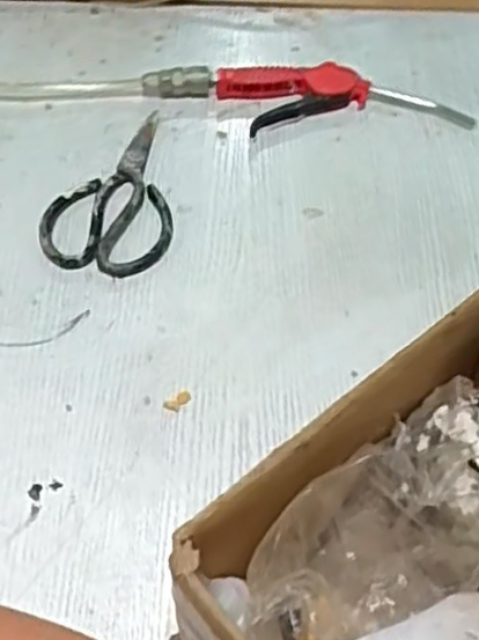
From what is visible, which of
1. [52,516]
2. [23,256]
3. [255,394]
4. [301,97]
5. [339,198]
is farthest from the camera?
[301,97]

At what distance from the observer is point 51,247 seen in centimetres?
57.8

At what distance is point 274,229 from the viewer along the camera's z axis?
61.6 cm

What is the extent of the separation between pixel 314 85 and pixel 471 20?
0.23 meters

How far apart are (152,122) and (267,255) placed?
0.599ft

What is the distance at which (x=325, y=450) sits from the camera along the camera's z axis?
37.4 cm

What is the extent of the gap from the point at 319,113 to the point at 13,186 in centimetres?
28.5

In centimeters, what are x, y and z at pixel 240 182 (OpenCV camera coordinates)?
(0.0, -11.6, 64.8)

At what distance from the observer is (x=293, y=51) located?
0.79m

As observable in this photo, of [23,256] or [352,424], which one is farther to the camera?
[23,256]

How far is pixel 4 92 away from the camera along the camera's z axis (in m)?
0.71

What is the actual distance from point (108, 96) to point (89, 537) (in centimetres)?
42.8

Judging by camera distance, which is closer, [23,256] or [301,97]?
[23,256]

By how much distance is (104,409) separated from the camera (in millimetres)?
502

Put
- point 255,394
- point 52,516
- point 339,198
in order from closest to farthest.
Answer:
point 52,516, point 255,394, point 339,198

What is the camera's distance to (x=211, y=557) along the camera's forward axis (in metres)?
0.35

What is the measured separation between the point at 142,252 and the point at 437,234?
9.15 inches

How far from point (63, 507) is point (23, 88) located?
1.395ft

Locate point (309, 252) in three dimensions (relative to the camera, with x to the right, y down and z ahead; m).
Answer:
(0.054, -0.052, 0.602)

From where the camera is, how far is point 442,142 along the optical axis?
0.70 metres

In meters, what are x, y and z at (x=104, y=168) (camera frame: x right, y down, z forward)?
(-0.112, -0.126, 0.637)

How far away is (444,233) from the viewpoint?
2.015ft

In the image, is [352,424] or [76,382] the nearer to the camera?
[352,424]
